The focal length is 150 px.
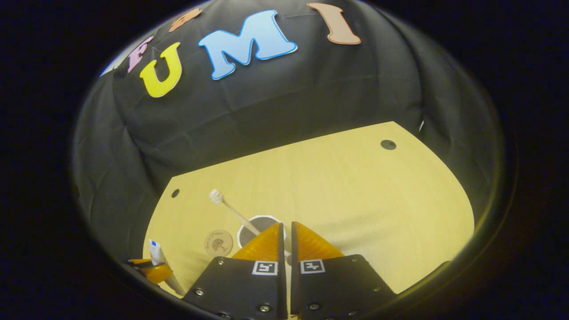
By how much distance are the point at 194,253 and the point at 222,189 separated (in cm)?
26.7

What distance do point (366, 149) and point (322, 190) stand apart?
23.2 centimetres

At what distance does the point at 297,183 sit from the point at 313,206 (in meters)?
0.09

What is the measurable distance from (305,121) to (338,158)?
0.25 meters

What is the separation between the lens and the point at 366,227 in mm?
231

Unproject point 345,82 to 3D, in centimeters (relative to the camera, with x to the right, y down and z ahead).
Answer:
(24.6, -37.6, 46.2)

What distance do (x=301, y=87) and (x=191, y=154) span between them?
0.67 meters

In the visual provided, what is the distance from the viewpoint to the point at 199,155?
0.69m

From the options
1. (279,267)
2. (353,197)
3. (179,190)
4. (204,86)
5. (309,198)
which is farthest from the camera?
(179,190)

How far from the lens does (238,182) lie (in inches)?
18.17

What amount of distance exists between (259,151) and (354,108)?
19.57 inches

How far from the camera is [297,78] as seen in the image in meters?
0.45

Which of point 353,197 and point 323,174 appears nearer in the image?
point 353,197

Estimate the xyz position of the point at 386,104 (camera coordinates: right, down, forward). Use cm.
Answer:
(49.9, -32.8, 51.2)

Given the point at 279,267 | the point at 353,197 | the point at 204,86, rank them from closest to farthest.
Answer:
the point at 279,267
the point at 353,197
the point at 204,86

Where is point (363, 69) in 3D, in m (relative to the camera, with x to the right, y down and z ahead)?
(0.336, -0.457, 0.412)

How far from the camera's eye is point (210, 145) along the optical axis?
25.55 inches

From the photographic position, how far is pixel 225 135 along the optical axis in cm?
61.3

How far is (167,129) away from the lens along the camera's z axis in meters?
0.56

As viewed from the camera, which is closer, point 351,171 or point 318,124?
point 351,171

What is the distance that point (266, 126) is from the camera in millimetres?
586

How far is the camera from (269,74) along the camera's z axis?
1.415 ft
